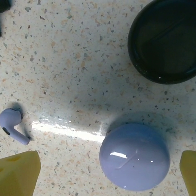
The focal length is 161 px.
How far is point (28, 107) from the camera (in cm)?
13.0
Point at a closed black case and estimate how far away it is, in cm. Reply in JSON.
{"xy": [172, 38], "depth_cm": 8.7}
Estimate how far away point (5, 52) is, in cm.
12.3
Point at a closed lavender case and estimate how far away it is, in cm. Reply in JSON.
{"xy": [134, 157], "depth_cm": 10.6}
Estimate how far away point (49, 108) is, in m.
0.127
